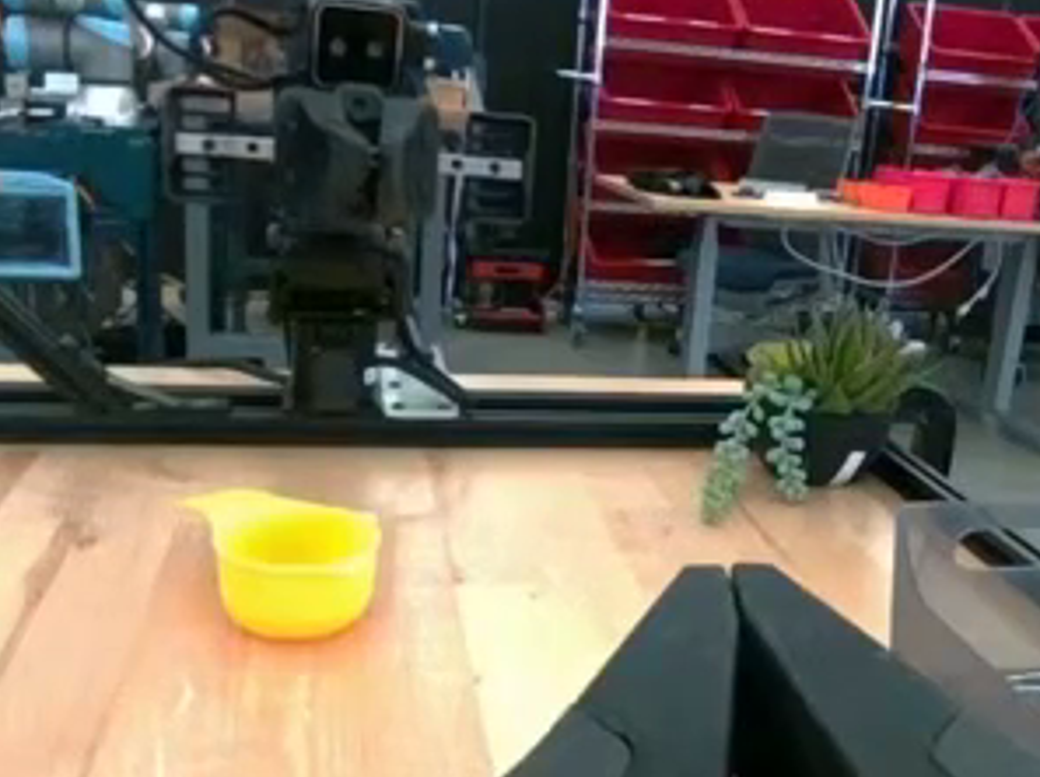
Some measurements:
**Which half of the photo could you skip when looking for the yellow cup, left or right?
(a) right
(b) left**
(a) right

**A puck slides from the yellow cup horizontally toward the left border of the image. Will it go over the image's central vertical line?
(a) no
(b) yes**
(a) no

